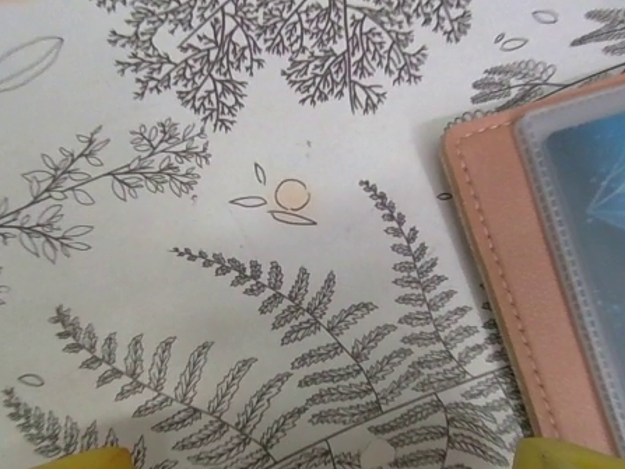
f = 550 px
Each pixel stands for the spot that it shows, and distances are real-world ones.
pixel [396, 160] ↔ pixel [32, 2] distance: 9.1 cm
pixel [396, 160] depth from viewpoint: 12.2 cm
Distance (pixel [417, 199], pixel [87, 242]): 7.3 cm
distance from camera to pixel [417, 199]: 12.1 cm
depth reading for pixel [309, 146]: 12.3 cm
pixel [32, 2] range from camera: 12.8 cm
